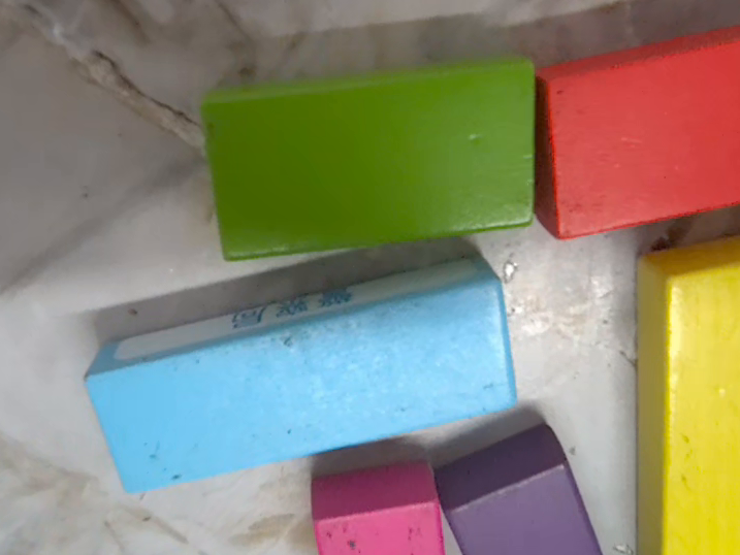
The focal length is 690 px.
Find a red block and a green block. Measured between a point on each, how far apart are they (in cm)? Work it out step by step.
Red block: at (730, 117), depth ≈ 12.8 cm
Green block: at (399, 155), depth ≈ 12.8 cm
Gap across the image ≈ 6.1 cm
Depth gap = 12.8 - 12.8 = 0.0 cm
Straight-line distance = √(gap across the image² + depth gap²) = √(6.1² + 0.0²) = 6.1 cm
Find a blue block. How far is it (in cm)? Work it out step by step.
Position in the image: (386, 357)
Edge pixels: (100, 422), (506, 329)
Apparent size = √((506 - 100)² + (422 - 329)²) = 417 px
True size ≈ 8.5 cm
Distance = focal length × true size / apparent size = 690 × 8.5 / 417 = 14.1 cm
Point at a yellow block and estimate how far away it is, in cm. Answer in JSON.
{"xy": [724, 297], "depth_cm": 14.2}
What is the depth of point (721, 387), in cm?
14.9
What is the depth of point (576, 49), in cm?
13.7
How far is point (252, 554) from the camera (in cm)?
17.4
